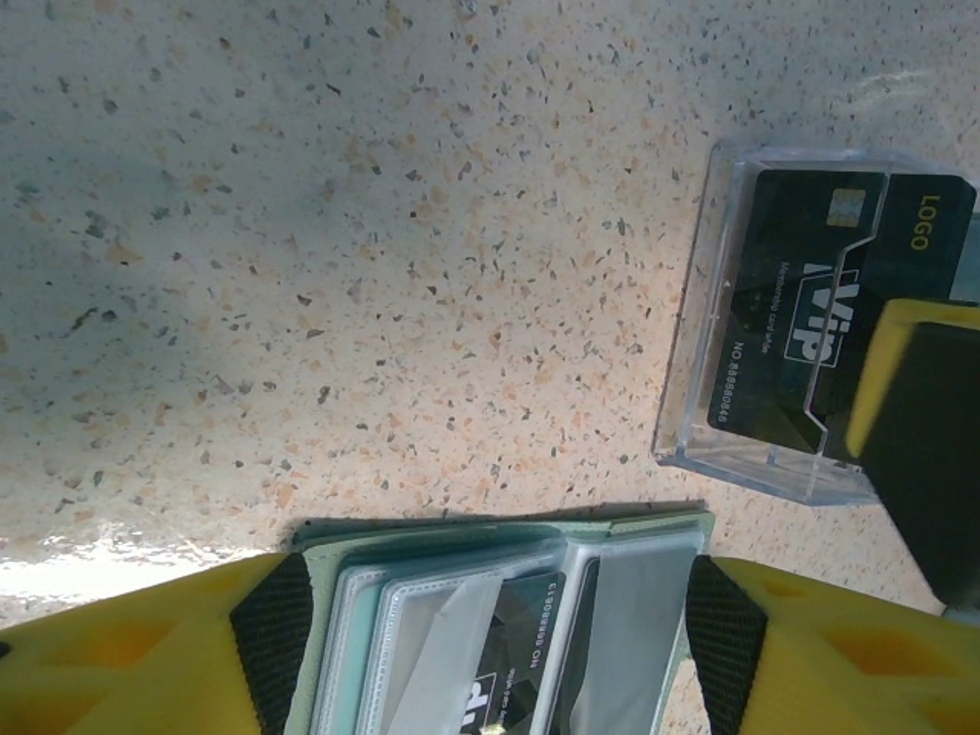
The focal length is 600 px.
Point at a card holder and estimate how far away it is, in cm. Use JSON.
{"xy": [434, 616], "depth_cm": 14.6}
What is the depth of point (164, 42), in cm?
10.5
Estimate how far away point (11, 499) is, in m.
0.11
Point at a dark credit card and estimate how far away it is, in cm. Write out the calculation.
Location: (893, 230)
Endpoints: (810, 451), (869, 171)
Span in pixels = sqrt((869 - 810)**2 + (451 - 171)**2) = 286 px
Actual span ~ 8.3 cm
Depth = focal length * actual span / span in pixels = 600 * 8.3 / 286 = 17.4 cm
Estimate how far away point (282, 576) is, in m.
0.08
